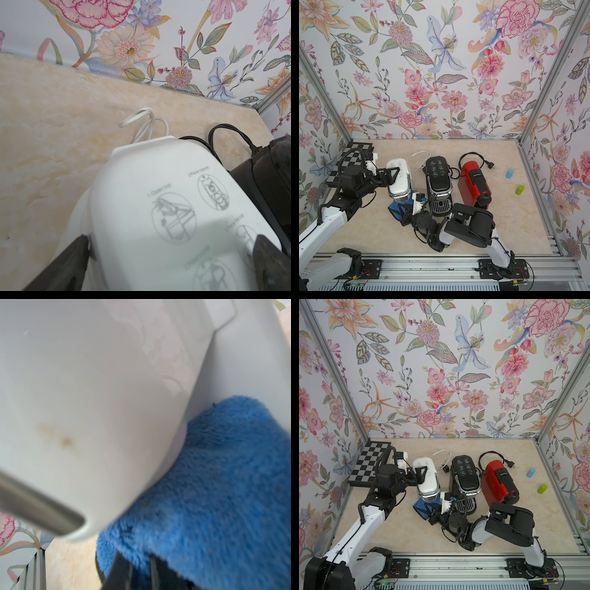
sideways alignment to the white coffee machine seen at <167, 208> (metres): 0.002 left
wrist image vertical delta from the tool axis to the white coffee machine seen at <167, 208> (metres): 0.020 up
